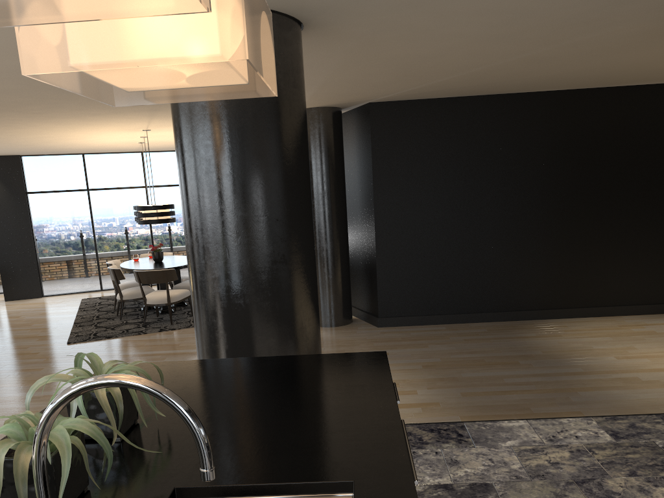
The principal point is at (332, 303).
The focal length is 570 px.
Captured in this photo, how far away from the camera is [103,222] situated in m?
11.5

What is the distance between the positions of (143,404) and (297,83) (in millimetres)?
2291

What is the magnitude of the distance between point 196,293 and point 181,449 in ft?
6.27

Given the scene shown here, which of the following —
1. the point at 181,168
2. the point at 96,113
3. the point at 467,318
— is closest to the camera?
the point at 181,168

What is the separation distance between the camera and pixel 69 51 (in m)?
1.35

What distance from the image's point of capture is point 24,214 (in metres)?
10.9

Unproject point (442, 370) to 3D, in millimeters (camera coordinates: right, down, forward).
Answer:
(1050, 634, 5437)

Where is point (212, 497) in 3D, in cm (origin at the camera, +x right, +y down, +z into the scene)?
(-28, 46, 135)

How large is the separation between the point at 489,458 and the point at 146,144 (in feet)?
29.7

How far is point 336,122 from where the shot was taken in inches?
277

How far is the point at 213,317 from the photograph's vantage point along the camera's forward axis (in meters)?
3.34

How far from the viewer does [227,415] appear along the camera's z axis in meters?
1.77

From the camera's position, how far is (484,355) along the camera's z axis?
5.85m

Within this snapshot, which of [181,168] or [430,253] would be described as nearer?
[181,168]

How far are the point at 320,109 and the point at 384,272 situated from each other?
2.11 metres

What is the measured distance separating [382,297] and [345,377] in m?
5.19

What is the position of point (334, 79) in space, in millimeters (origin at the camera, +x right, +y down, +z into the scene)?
(27, -2064, 5266)

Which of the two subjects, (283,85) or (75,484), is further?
(283,85)

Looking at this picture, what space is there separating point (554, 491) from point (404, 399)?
6.63 feet

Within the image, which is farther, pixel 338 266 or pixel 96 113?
pixel 338 266

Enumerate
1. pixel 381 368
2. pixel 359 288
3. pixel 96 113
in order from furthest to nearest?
pixel 359 288 → pixel 96 113 → pixel 381 368

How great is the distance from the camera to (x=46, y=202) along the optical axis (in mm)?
11138

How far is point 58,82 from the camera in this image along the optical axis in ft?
5.00
